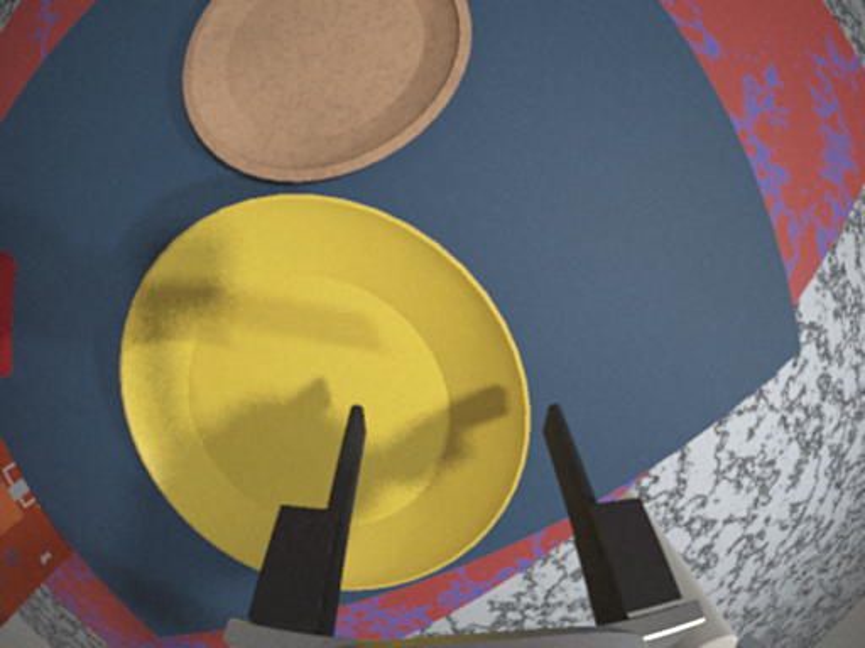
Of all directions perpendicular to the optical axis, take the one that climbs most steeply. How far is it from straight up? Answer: Around 78 degrees
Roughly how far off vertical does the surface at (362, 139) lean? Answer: Around 68 degrees
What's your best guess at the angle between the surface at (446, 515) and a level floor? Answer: Around 27 degrees
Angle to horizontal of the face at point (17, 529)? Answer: Around 90 degrees
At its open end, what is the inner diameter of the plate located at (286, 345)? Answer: Around 0.191 m
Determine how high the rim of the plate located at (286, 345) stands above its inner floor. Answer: Around 0.017 m
